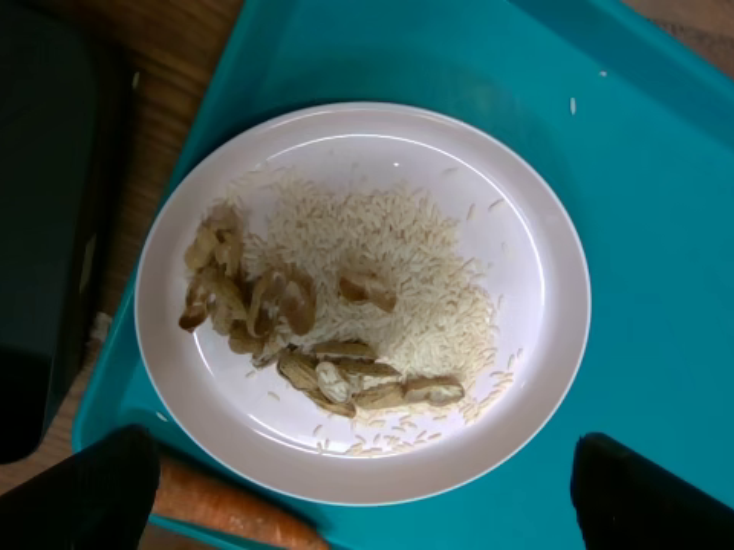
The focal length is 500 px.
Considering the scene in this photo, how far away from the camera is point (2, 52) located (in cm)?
18.3

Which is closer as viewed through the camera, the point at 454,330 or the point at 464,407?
the point at 454,330

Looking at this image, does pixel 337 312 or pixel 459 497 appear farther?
pixel 459 497

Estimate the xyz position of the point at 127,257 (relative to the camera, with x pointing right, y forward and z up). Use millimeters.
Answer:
(-105, 217, 8)

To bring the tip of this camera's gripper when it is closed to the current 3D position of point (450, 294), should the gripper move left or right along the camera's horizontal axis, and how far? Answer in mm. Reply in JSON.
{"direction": "right", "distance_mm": 36}

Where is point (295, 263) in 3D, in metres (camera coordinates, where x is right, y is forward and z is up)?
(-0.029, 0.201, 0.005)

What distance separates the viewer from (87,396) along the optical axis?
225 mm

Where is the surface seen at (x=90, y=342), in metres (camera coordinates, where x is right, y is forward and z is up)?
(-0.130, 0.232, -0.032)

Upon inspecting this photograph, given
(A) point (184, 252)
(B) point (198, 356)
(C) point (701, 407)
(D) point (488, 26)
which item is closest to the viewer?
(D) point (488, 26)

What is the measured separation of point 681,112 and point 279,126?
0.154 m

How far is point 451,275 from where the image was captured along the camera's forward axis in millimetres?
208

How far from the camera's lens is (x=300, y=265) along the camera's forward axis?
0.657 feet

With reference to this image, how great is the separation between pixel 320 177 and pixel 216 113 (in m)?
0.044

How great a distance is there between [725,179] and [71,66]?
0.862 ft

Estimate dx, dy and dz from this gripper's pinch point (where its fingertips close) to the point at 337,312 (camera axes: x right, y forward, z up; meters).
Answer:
(-0.011, 0.105, 0.019)

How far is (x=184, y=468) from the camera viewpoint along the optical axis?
24.3cm

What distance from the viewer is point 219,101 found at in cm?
17.8

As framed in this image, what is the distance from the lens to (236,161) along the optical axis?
185mm

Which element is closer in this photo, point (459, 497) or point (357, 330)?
point (357, 330)

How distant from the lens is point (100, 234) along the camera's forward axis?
0.202m

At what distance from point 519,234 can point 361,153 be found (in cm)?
7.3

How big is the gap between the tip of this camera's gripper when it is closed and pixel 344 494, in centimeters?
16.6

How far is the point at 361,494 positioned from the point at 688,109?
0.721 ft

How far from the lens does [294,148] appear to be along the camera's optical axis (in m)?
0.190

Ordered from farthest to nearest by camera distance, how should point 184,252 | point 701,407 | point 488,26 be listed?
point 701,407, point 184,252, point 488,26

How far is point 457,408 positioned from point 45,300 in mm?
196

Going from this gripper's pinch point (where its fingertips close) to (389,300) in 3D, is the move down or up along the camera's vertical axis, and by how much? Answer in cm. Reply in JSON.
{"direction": "up", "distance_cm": 2.4}
